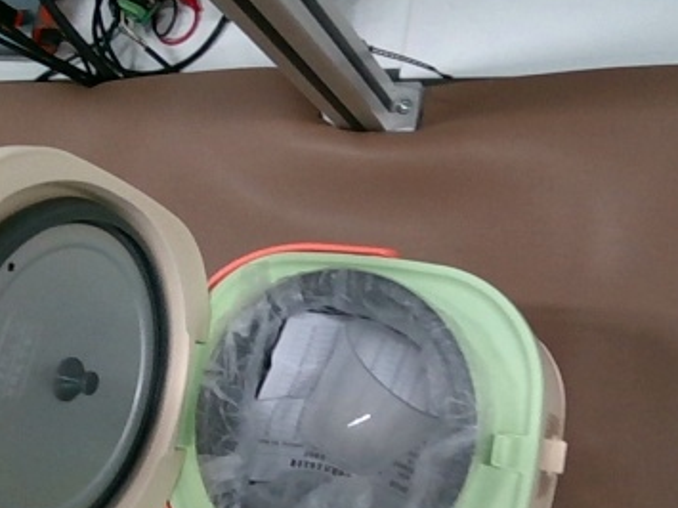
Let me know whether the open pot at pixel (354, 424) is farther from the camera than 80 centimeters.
nope
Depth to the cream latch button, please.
32.3 centimeters
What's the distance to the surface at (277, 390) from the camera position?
32.5 centimeters
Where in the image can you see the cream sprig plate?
no cream sprig plate in view
